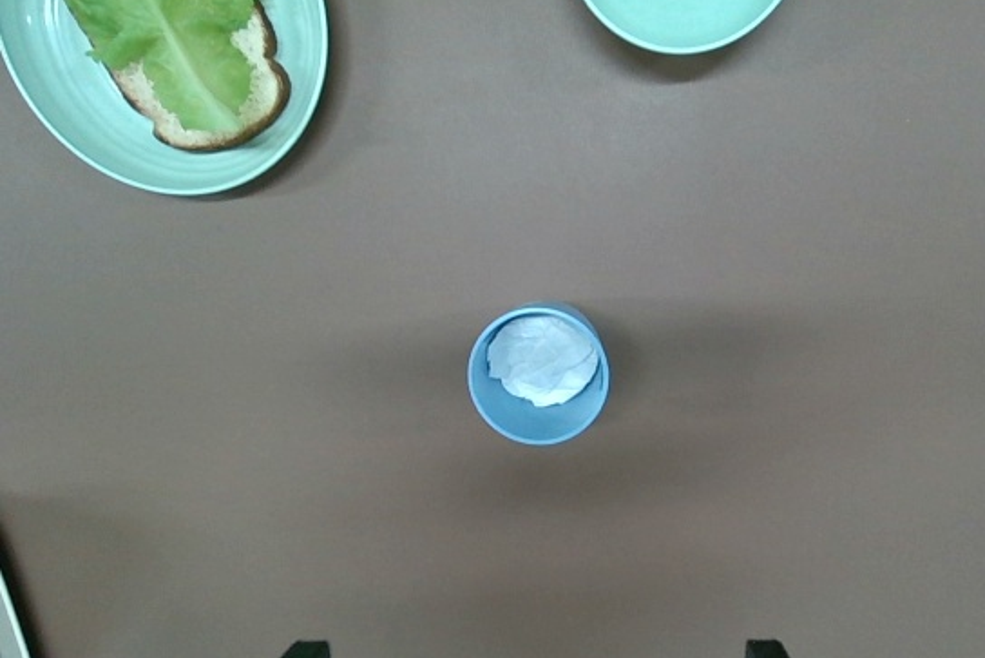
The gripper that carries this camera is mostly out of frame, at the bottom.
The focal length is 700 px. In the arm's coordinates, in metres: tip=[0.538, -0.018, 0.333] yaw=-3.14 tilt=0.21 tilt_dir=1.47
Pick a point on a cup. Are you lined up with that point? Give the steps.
Cup: at (540, 377)
Spot straight below the gripper: (577, 356)
Offset right in the picture ~ -0.024 m
Offset up in the picture ~ -0.014 m
Picture right, in the arm's axes = (cos(yaw), sin(yaw)) = (cos(-3.14), sin(-3.14)) = (-1.000, -0.002)
Picture up, in the arm's axes = (-sin(yaw), cos(yaw)) = (0.002, -1.000)
Move = offset right * picture right + offset up * picture up = -0.024 * (-1.000, -0.002) + (-0.014) * (0.002, -1.000) = (0.024, 0.014) m
New position = tip + move = (0.538, -0.018) + (0.024, 0.014) = (0.562, -0.004) m
Distance to move = sqrt(0.024**2 + 0.014**2) = 0.028 m
Lined up (within 0.02 m)? 0.028 >= 0.02, so no
